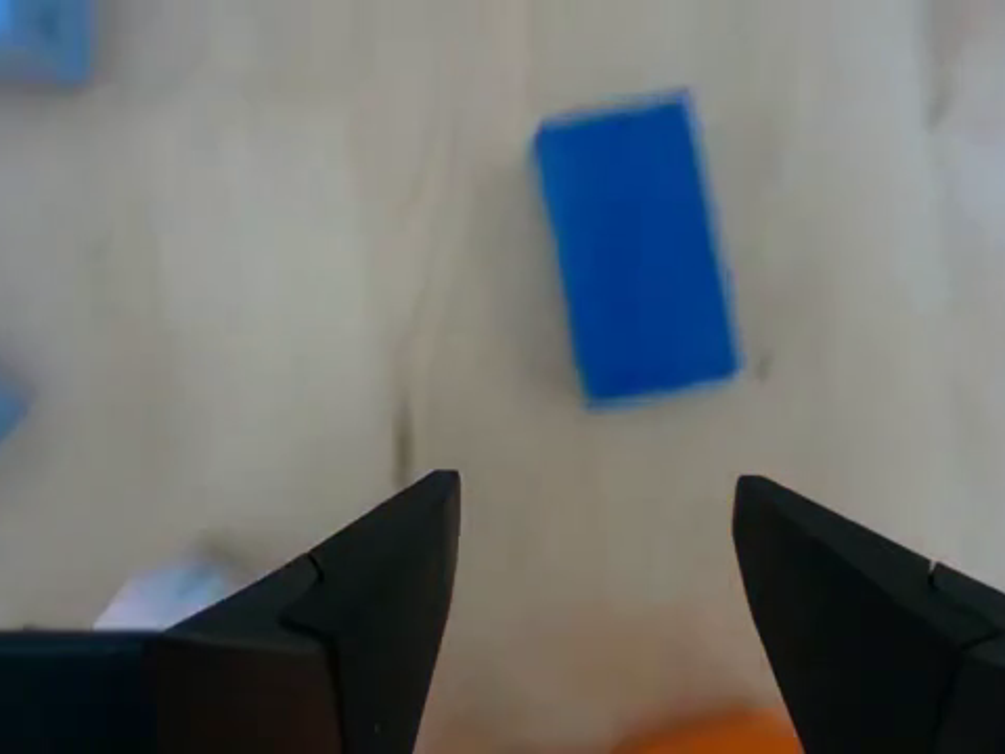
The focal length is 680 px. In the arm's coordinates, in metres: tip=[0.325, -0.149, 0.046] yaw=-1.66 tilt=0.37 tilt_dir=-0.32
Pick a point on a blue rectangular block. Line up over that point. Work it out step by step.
Blue rectangular block: pixel (11, 40)
Spot straight below the gripper: (555, 468)
Gap right in the picture ≈ -0.107 m
Gap up in the picture ≈ 0.085 m
Picture right, in the arm's axes = (cos(yaw), sin(yaw)) = (cos(-1.66), sin(-1.66)) = (-0.089, -0.996)
Picture up, in the arm's axes = (-sin(yaw), cos(yaw)) = (0.996, -0.089)
Move = gap right × picture right + gap up × picture up = -0.107 × (-0.089, -0.996) + 0.085 × (0.996, -0.089) = (0.094, 0.099) m
New position = tip + move = (0.325, -0.149) + (0.094, 0.099) = (0.419, -0.050) m
Distance to move = √(0.094² + 0.099²) = 0.137 m
Lined up before the move (within 0.02 m)? 0.137 ≥ 0.02, so no
